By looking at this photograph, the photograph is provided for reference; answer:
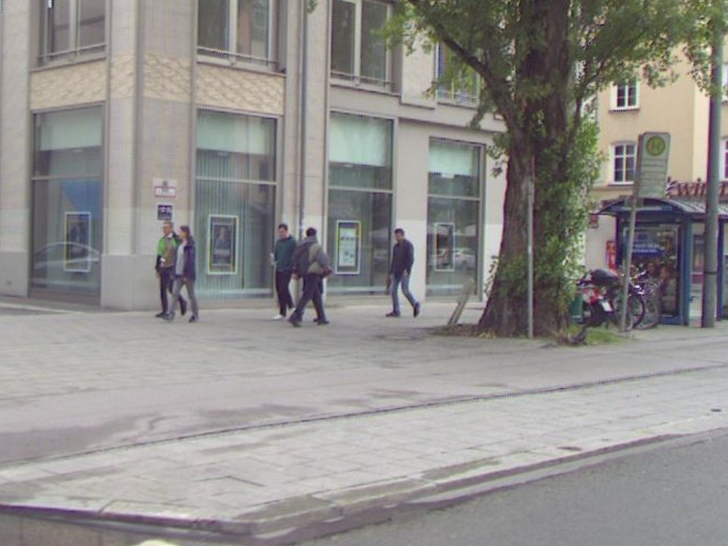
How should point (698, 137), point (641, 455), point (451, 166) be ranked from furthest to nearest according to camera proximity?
point (698, 137)
point (451, 166)
point (641, 455)

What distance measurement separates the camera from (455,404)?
1096 cm

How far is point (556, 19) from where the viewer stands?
1891 centimetres

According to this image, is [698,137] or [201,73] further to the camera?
[698,137]

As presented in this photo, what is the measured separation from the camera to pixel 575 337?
18735 mm

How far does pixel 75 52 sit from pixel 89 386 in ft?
46.4

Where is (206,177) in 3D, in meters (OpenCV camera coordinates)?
(-3.42, -1.98, 23.71)

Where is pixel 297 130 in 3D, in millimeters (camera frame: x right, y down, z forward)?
(-1529, -3101, 25130)

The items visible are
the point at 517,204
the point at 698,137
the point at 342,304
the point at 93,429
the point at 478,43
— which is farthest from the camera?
the point at 698,137

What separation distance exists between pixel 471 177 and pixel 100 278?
13043mm

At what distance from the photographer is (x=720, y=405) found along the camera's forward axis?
1166 centimetres

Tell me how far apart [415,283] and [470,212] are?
380cm

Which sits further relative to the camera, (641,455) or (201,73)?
(201,73)

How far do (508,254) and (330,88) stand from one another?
8.09 meters

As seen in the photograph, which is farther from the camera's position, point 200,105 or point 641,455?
point 200,105

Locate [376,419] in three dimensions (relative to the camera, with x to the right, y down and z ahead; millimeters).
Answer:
(72, 1221, 9801)

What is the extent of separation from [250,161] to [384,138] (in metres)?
4.49

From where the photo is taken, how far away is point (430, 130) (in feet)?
96.7

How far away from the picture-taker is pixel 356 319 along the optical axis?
21124 millimetres

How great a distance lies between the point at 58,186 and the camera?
2401 centimetres

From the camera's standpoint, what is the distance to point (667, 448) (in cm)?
939

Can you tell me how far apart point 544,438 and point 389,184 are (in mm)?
19291

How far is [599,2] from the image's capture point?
66.7ft
